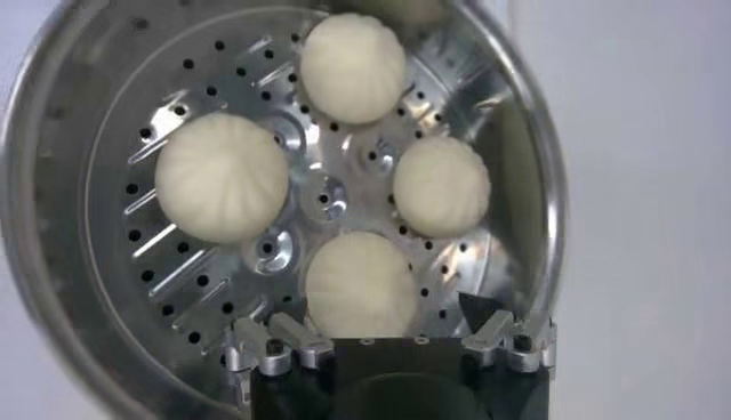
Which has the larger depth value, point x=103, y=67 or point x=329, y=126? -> Point x=329, y=126.
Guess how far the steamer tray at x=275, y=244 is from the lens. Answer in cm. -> 24.6 centimetres.
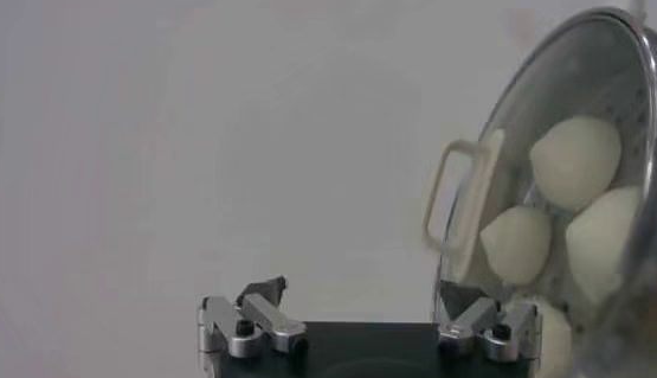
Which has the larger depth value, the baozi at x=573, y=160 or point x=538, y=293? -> Point x=538, y=293.
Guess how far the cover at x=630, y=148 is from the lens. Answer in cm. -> 29.2 centimetres.
